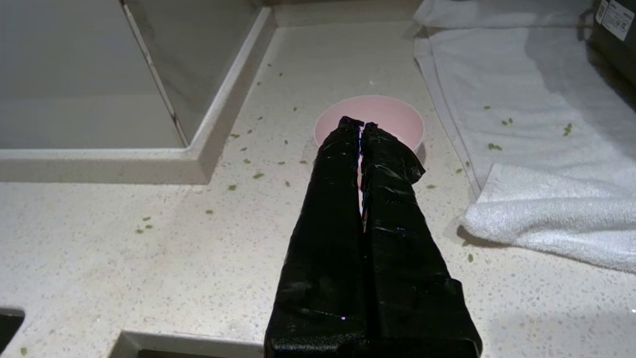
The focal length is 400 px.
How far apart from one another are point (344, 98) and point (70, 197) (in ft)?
1.174

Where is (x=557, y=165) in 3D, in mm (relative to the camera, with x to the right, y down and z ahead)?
(245, -14, 409)

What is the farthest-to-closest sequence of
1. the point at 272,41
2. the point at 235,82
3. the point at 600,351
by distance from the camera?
the point at 272,41 → the point at 235,82 → the point at 600,351

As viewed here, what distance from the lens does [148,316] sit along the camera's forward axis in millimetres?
347

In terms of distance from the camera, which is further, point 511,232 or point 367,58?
point 367,58

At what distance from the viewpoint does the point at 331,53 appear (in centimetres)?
63.1

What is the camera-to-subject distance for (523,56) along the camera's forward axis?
0.549 metres

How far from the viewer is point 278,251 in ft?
1.241

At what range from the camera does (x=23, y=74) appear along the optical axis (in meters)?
0.390

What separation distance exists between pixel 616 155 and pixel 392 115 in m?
0.230

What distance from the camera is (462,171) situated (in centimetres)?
42.7

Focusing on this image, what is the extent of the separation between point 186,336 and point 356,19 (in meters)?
0.571

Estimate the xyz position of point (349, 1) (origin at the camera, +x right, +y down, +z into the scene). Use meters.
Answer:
(0.055, -0.312, 0.700)

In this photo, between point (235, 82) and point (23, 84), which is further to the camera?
point (235, 82)

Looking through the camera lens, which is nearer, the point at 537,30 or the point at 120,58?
the point at 120,58

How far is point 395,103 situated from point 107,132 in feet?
1.043

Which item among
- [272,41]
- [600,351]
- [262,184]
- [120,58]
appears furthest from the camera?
[272,41]

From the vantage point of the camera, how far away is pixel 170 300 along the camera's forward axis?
35.5 centimetres

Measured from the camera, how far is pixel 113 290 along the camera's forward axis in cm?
36.9

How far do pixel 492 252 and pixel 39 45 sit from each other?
1.477 feet

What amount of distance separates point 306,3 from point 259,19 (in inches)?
3.99

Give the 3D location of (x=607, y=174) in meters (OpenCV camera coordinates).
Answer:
(0.282, -0.004, 0.391)

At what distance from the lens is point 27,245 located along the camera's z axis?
424 millimetres
